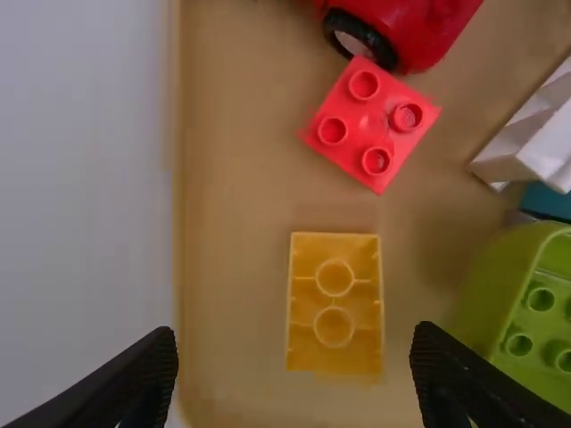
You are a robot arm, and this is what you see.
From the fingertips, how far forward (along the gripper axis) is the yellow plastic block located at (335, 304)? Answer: Close to 27 millimeters.
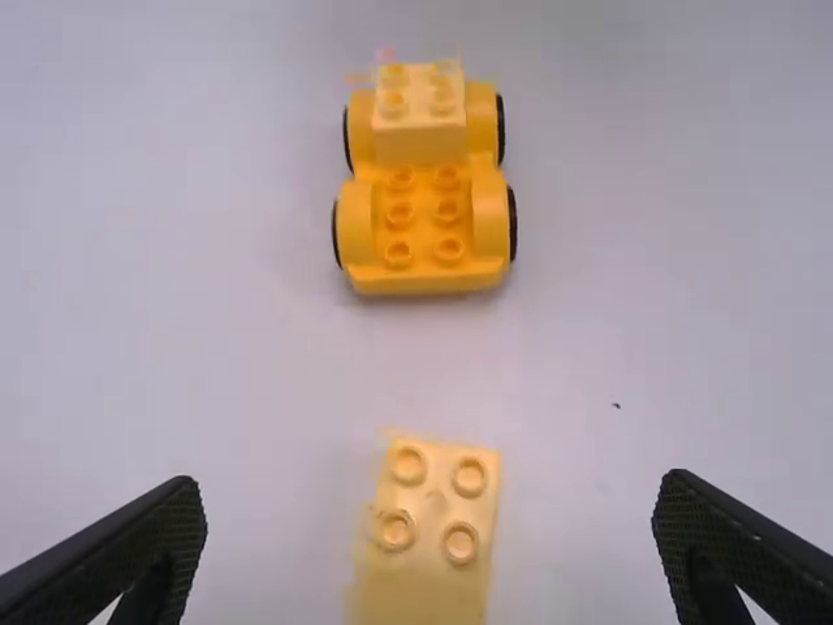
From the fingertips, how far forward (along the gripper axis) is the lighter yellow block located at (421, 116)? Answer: Close to 112 millimeters.
